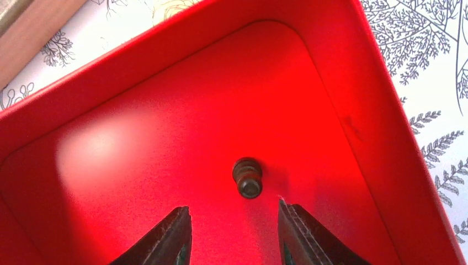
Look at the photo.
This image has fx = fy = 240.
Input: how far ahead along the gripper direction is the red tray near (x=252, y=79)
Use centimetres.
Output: 5.1 centimetres more.
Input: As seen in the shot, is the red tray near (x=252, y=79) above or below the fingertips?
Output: In the shot, the red tray near (x=252, y=79) is above the fingertips.
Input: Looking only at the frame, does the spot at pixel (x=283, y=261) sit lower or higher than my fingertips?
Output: In the frame, the spot at pixel (x=283, y=261) appears lower than the fingertips.
